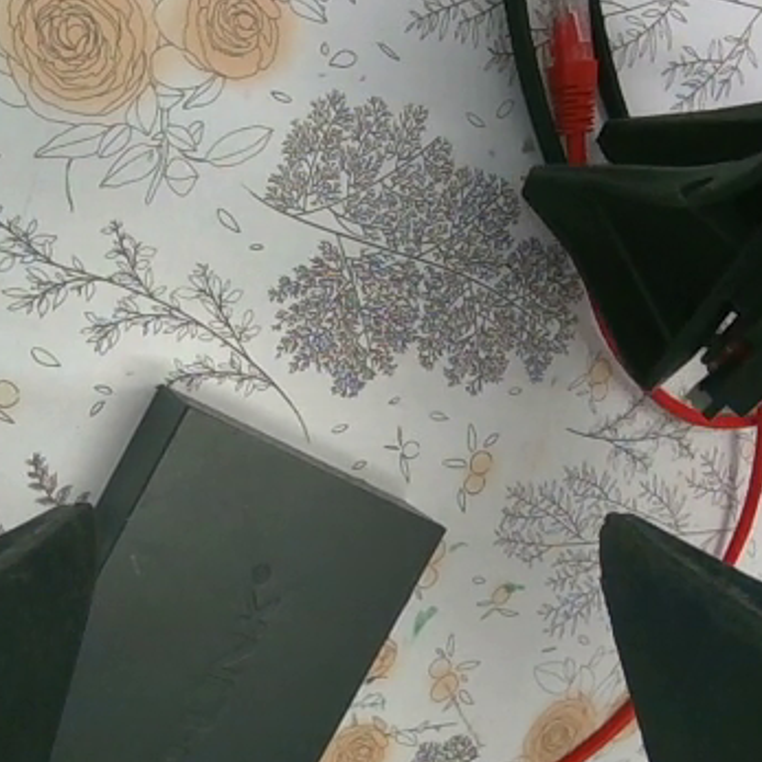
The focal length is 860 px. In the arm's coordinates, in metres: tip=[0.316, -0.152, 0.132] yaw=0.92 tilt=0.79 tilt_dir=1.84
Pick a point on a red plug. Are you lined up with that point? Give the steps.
Red plug: at (574, 71)
Where the gripper would land if it went straight down: (163, 408)
Gap right in the image ≈ 0.139 m
Gap up in the image ≈ 0.092 m
Image right, in the arm's axes = (cos(yaw), sin(yaw)) = (cos(0.92), sin(0.92)) = (0.606, 0.796)
Image up, in the arm's axes = (-sin(yaw), cos(yaw)) = (-0.796, 0.606)
Move = gap right × image right + gap up × image up = 0.139 × (0.606, 0.796) + 0.092 × (-0.796, 0.606) = (0.011, 0.166) m
Target = tip + move = (0.316, -0.152) + (0.011, 0.166) = (0.327, 0.014) m
Length of the move = √(0.011² + 0.166²) = 0.166 m
Lined up (within 0.02 m)? 0.166 ≥ 0.02, so no
